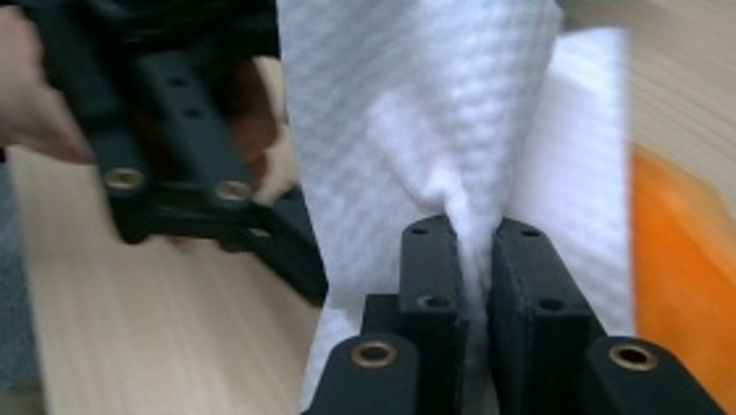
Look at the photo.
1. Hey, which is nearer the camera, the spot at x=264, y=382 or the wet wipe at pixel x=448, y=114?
wet wipe at pixel x=448, y=114
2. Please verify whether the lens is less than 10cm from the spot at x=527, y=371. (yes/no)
Yes.
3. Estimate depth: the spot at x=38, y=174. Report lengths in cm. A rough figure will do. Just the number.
35
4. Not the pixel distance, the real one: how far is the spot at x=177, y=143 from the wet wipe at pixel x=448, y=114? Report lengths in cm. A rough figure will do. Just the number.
7
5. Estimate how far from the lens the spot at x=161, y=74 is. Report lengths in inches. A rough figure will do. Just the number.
6
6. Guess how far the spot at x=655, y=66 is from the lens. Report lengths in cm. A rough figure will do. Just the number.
36
